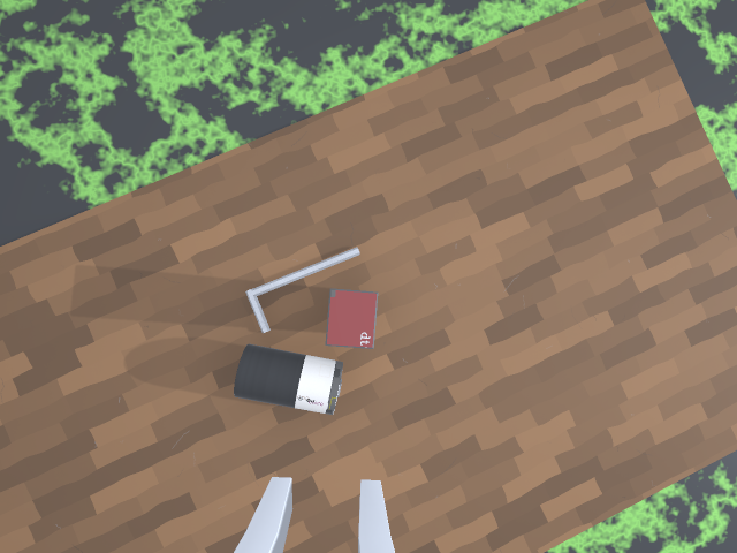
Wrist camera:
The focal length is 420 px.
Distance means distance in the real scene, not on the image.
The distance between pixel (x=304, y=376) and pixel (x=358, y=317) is 6.0 cm.
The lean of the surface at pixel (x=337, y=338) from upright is 90°.
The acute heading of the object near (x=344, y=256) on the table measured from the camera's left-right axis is 22°.
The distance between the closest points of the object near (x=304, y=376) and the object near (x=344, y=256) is 1.0 cm.
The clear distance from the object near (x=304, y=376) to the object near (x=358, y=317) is 1.5 cm.
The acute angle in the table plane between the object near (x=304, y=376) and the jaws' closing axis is 10°.
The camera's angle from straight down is 4°.
